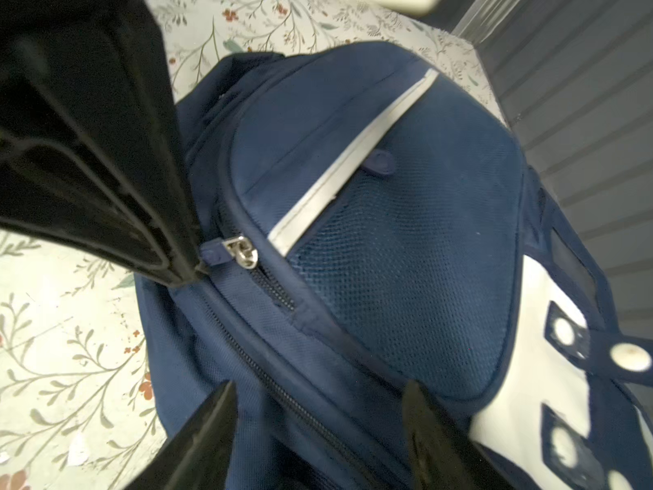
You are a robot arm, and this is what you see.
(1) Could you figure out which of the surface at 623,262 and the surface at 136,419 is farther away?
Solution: surface at 623,262
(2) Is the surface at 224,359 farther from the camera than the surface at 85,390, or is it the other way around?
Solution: surface at 85,390
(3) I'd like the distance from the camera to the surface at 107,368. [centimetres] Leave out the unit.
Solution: 17.6
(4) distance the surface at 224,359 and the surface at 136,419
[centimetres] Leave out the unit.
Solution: 10.5
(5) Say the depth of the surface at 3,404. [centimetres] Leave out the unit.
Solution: 15.4
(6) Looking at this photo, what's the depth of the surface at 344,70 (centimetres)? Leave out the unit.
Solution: 16.4
